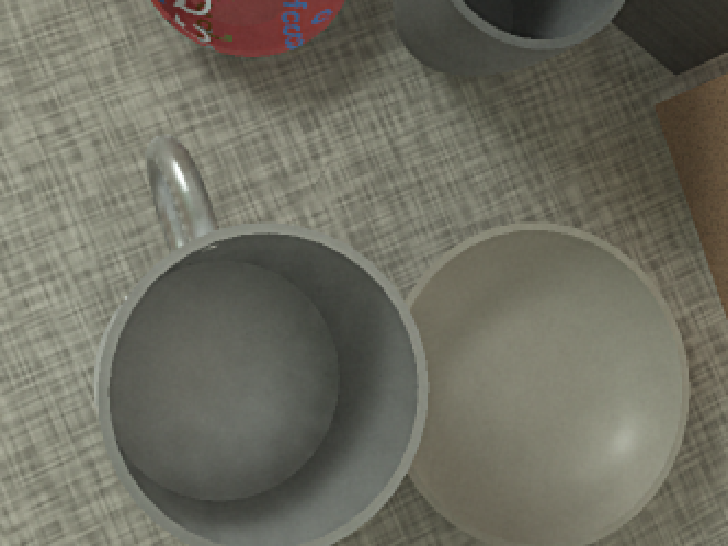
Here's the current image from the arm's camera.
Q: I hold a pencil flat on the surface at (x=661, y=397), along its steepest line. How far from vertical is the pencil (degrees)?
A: approximately 32 deg
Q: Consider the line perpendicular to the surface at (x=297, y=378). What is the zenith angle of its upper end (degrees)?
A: approximately 0 deg
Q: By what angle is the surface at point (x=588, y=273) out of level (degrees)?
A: approximately 49 deg
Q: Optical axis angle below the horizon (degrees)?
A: approximately 76 deg
